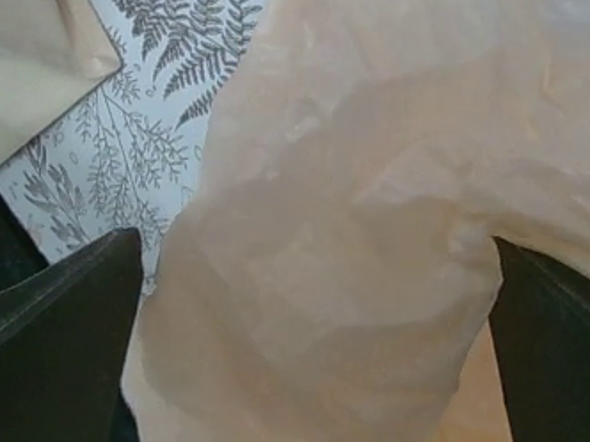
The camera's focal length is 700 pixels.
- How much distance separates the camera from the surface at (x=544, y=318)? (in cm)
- about 10.9 cm
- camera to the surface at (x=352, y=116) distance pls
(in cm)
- about 13.7 cm
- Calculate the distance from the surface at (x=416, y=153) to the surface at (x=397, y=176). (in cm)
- about 0.6 cm
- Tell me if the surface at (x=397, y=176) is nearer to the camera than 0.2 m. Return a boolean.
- true
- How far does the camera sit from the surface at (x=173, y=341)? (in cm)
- about 14.4 cm
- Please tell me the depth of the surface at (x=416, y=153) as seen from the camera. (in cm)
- about 13.3 cm
